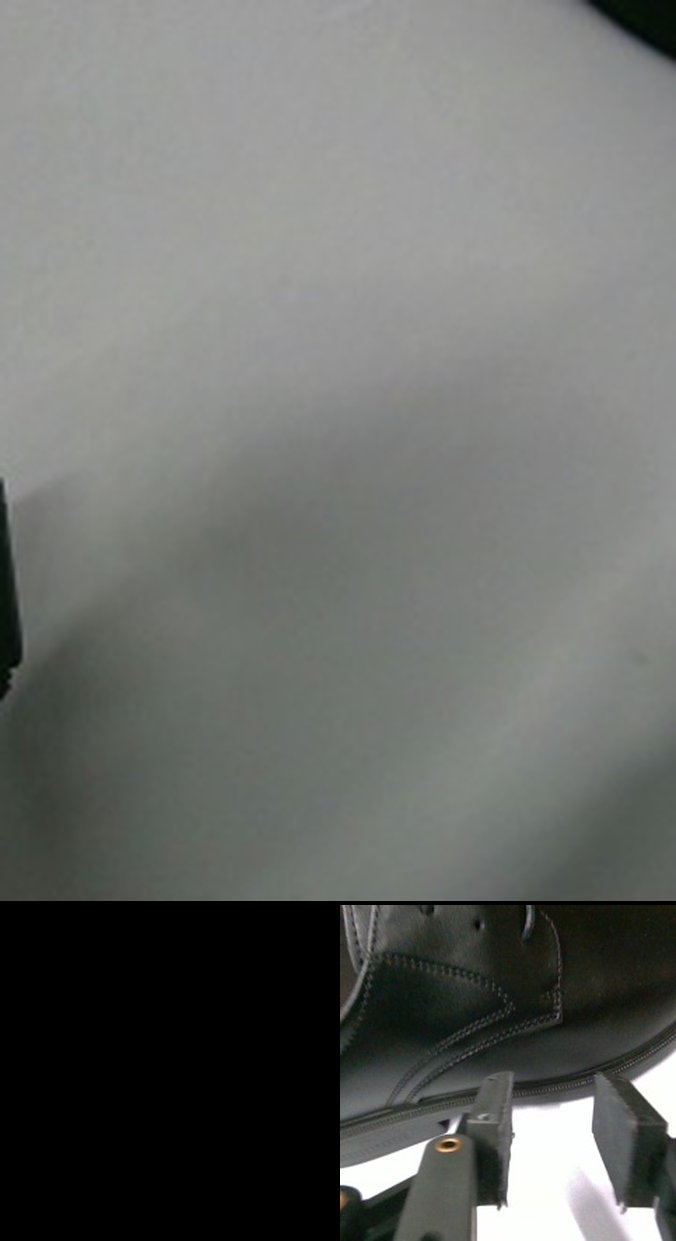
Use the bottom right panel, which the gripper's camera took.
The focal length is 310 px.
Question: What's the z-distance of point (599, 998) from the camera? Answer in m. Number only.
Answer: 0.134

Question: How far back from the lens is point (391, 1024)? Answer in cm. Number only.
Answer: 11.9

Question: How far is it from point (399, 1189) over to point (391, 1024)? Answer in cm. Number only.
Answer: 7.2

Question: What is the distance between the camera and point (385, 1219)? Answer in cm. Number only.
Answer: 6.3

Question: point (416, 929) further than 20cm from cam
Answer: no

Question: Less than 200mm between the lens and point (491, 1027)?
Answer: yes

